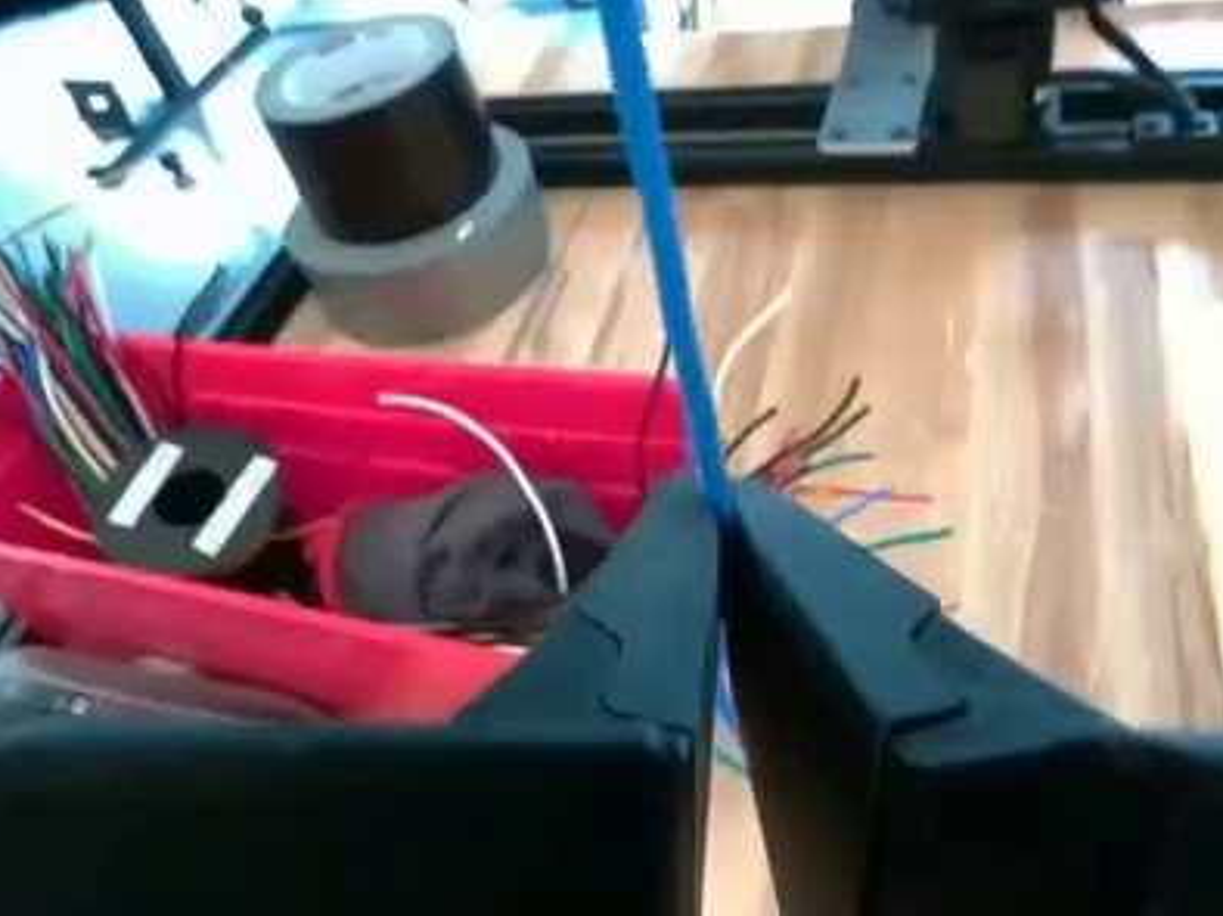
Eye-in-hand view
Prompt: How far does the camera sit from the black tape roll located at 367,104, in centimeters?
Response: Approximately 43.8 cm.

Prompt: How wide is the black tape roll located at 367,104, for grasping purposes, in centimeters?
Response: My estimate is 9.3 cm.

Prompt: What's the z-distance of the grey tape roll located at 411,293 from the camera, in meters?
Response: That's 0.485 m.

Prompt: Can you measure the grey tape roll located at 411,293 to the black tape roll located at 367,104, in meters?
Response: Roughly 0.093 m in a straight line.

